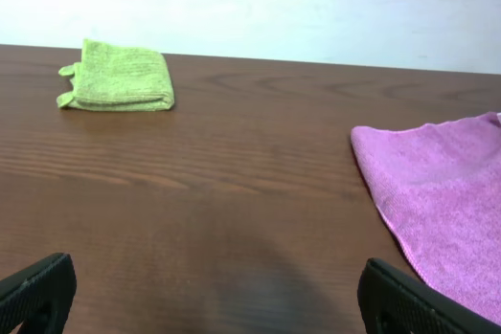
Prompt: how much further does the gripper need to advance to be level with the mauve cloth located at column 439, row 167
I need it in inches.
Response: 9.8

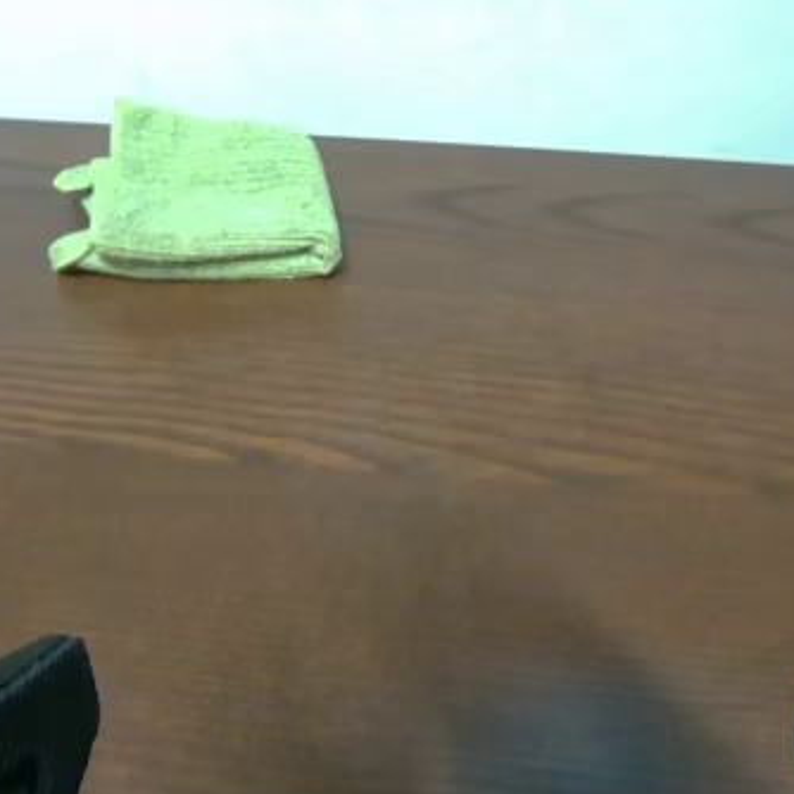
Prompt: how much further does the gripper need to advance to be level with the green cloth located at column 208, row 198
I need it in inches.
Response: 14.6

